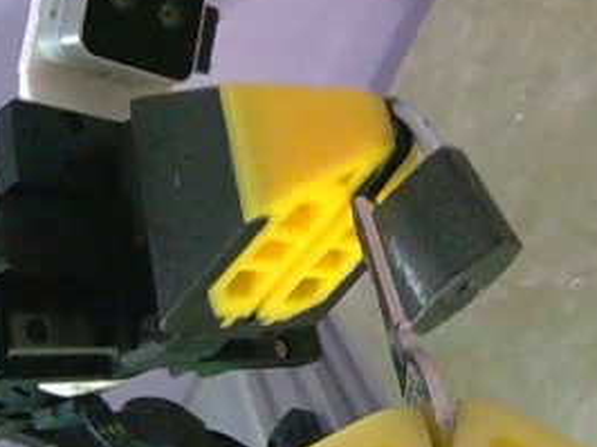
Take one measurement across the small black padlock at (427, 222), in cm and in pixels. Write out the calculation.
True size ≈ 2.9 cm
Edges: (401, 184), (475, 294)
Size in the image = √((475 − 401)² + (294 − 184)²) = 133 px
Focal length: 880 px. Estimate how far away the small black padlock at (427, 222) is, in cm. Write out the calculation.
Depth = focal length × true size ÷ size in the image = 880 × 2.9 ÷ 133 = 19.2 cm
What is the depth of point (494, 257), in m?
0.181
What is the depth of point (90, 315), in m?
0.217
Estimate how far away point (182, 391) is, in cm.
73.4
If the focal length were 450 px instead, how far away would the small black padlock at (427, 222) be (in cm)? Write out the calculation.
Depth = focal length × true size ÷ size in the image = 450 × 2.9 ÷ 133 = 9.8 cm
